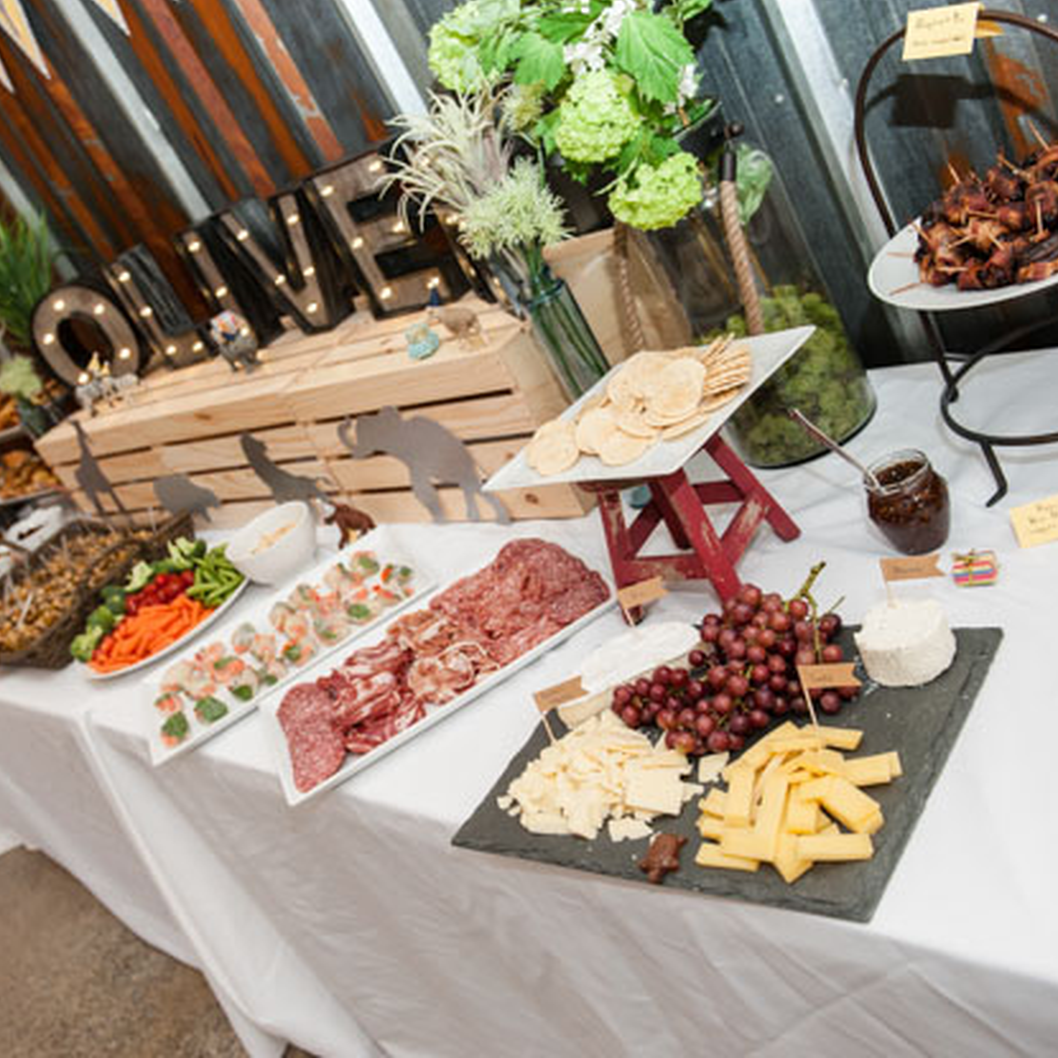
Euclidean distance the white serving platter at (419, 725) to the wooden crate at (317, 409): 56.1 centimeters
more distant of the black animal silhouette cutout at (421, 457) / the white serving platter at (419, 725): the black animal silhouette cutout
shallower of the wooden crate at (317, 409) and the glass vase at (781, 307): the glass vase
